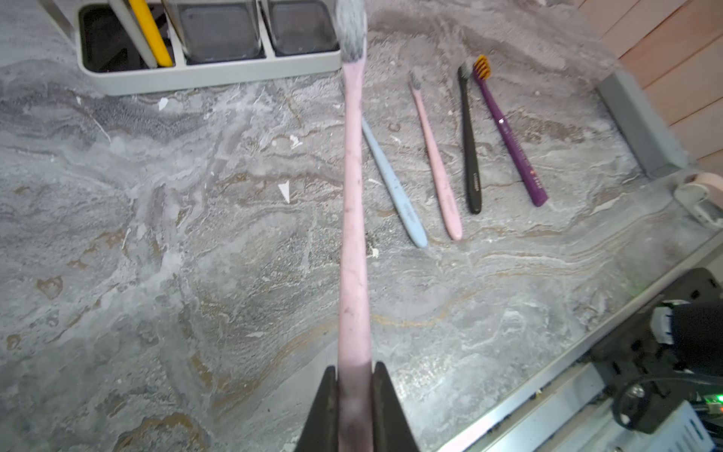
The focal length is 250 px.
Work out how far point <231, 194> is from the camera's viewpoint. Use millimeters. A rough figure will do. Tell me briefly. 212mm from the camera.
How much further from the camera does point <424, 164> appear to be than point <244, 213> (millimeters)? A rough figure will do. Answer in a sentence. The gap is 50mm.
does point <275, 407> exceed 82mm in distance from the camera Yes
What depth does the camera see point <160, 234> at (millimeters)? A rough figure will do. Tell me briefly. About 192mm.
From where this photo was taken, how far away is point <513, 410> (millimeters)? A rough figure will do. Tell me briefly. Approximately 206mm.
